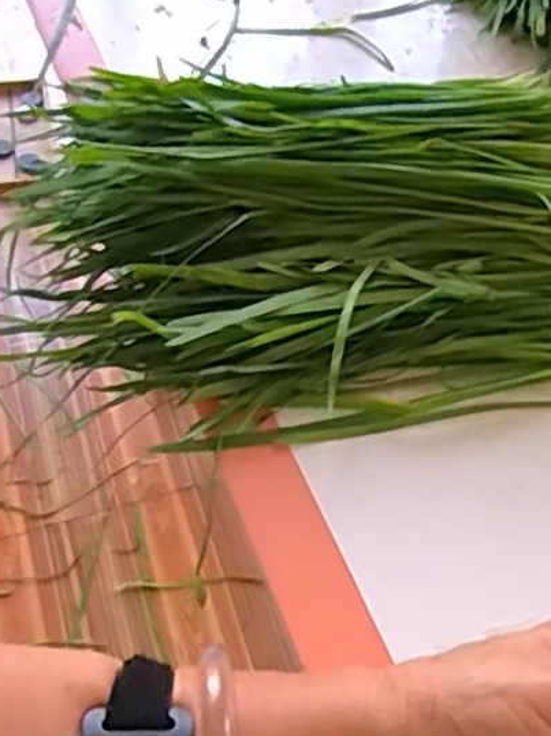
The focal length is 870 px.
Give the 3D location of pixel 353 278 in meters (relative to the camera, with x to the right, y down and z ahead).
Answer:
(0.040, -0.046, 0.437)

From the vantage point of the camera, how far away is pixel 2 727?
0.281 m

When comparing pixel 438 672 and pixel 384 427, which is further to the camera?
pixel 384 427

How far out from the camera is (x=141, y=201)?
17.78 inches

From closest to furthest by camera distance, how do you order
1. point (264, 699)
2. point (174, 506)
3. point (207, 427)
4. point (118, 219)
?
point (264, 699) → point (207, 427) → point (118, 219) → point (174, 506)

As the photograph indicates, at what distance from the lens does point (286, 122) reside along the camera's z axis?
456 millimetres

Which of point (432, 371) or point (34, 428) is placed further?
point (34, 428)

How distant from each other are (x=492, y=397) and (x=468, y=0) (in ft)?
1.261

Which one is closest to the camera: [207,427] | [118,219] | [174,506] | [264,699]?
[264,699]

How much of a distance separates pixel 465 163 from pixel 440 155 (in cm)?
1.4

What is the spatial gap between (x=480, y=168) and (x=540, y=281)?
0.067m

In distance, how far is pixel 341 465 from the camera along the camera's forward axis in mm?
421

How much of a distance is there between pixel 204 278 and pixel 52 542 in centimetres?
79.4

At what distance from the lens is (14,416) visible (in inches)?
46.95

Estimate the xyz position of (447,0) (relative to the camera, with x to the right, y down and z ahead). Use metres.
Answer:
(0.140, -0.296, 0.672)

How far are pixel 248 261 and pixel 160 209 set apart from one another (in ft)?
0.182

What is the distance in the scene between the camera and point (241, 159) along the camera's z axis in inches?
17.49

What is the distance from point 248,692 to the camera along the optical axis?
1.010 ft

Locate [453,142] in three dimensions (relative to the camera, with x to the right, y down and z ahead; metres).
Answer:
(0.095, -0.120, 0.452)

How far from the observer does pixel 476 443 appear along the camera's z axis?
43.5cm

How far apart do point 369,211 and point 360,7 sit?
0.933ft

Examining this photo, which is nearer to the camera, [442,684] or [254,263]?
[442,684]

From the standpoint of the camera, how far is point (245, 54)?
23.63 inches
